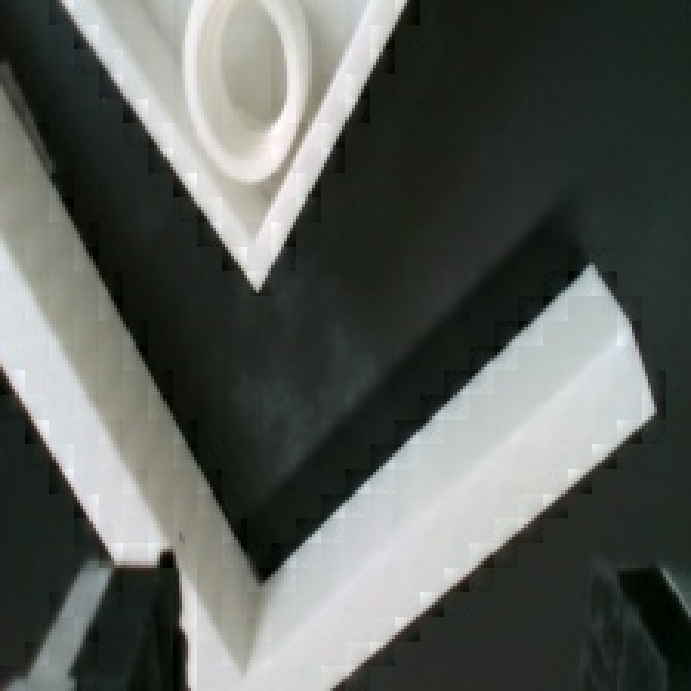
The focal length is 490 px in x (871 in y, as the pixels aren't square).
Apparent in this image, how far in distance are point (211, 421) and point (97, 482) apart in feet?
0.139

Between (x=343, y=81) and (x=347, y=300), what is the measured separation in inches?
2.24

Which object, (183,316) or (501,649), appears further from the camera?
(501,649)

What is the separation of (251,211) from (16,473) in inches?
5.26

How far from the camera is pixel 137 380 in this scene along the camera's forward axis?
0.184 m

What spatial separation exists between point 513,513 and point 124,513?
133 mm

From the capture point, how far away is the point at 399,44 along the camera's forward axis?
0.521ft

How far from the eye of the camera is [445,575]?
0.168 meters

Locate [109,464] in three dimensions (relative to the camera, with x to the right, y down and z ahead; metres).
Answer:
(-0.082, 0.024, 0.166)

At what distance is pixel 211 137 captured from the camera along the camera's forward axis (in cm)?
13.9

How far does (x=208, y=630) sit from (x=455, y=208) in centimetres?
12.4

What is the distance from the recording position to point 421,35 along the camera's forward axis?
0.158 metres

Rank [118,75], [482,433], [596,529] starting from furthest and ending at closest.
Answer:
[596,529]
[482,433]
[118,75]

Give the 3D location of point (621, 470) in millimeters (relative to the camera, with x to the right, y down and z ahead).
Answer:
(106, 29, 191)

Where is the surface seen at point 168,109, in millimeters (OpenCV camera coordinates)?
(-52, -37, 140)

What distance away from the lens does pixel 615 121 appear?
16.1 centimetres

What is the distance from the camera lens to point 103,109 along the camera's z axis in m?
0.169

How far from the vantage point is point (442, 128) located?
16.4cm

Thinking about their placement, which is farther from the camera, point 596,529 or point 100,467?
point 596,529

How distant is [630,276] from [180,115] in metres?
0.154

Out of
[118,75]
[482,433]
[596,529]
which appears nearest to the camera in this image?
[118,75]

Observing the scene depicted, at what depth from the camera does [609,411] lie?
15.0 centimetres

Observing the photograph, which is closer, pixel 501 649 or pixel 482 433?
pixel 482 433
